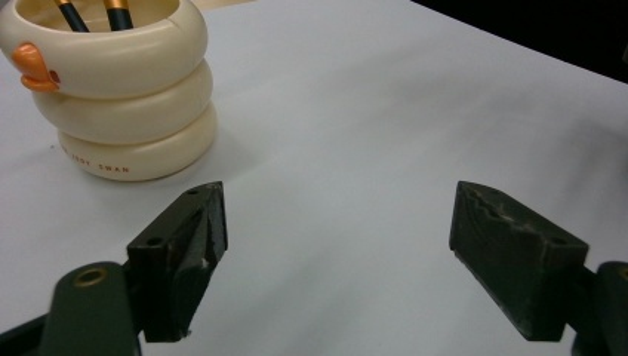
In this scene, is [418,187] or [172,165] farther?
[418,187]

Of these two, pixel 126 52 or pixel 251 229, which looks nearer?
pixel 126 52

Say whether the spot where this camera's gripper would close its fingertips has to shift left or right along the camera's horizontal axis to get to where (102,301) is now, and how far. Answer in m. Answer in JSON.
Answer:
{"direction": "left", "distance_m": 0.047}

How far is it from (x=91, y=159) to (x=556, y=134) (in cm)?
41.5

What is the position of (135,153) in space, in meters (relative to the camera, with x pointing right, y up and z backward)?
(-0.109, 0.015, -0.195)

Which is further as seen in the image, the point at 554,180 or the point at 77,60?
the point at 554,180

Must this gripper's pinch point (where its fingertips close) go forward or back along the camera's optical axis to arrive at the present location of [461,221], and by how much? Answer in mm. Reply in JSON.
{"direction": "back", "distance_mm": 33}

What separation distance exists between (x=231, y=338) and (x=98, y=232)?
0.10 meters

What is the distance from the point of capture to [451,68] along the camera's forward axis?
405mm

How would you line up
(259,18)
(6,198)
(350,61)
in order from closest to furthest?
1. (6,198)
2. (350,61)
3. (259,18)

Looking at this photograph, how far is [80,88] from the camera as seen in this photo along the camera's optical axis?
159mm

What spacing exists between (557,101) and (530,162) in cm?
14.9

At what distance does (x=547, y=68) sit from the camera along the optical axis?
16.84 inches

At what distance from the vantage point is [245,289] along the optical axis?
0.577 ft

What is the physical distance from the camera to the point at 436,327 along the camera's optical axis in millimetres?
177

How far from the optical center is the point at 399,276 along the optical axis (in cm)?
19.5

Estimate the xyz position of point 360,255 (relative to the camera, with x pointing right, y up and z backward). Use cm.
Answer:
(2.9, -4.8, -20.2)

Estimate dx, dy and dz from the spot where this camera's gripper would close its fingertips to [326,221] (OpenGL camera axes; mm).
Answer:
(-1, -22, -102)

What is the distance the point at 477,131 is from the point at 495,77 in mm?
134

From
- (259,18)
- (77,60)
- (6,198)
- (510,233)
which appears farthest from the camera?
(259,18)

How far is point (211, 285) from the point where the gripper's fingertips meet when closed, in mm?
103

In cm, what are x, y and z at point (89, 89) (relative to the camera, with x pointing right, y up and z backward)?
(-11.3, 4.4, -16.0)

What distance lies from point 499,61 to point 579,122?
0.13m

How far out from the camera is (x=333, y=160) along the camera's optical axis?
0.26 m

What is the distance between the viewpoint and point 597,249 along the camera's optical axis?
23.2 cm

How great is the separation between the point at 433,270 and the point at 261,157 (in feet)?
0.48

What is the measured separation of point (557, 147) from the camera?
316 millimetres
